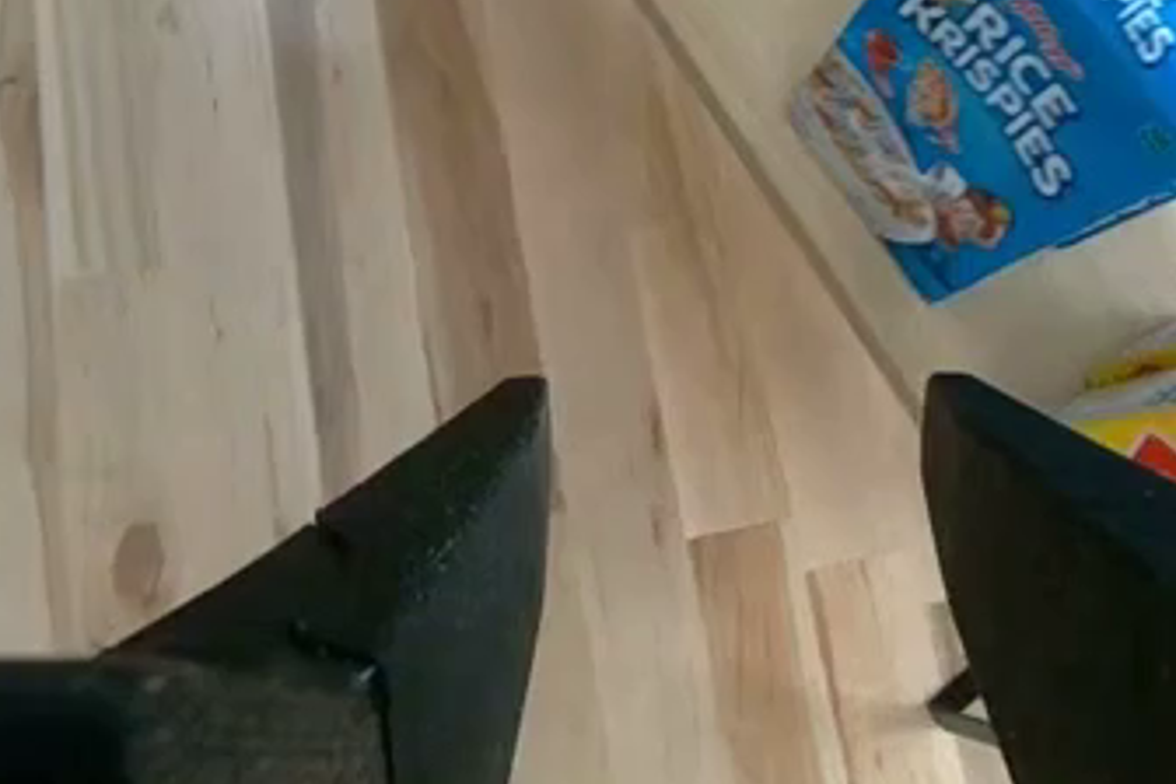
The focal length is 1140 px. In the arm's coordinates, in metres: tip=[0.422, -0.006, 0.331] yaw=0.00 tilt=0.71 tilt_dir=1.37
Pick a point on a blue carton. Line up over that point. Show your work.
Blue carton: at (1069, 50)
Going straight down, the gripper lands at: (517, 565)
Offset right in the picture ~ 0.090 m
Offset up in the picture ~ 0.091 m
Picture right, in the arm's axes = (cos(yaw), sin(yaw)) = (cos(0.00), sin(0.00)) = (1.000, 0.000)
Picture up, in the arm's axes = (-sin(yaw), cos(yaw)) = (0.000, 1.000)
Move = offset right * picture right + offset up * picture up = 0.090 * (1.000, 0.000) + 0.091 * (0.000, 1.000) = (0.090, 0.091) m
Goal = tip + move = (0.422, -0.006) + (0.090, 0.091) = (0.512, 0.085) m
Distance to move = sqrt(0.090**2 + 0.091**2) = 0.128 m
Lined up before moving (within 0.02 m)? 0.128 >= 0.02, so no
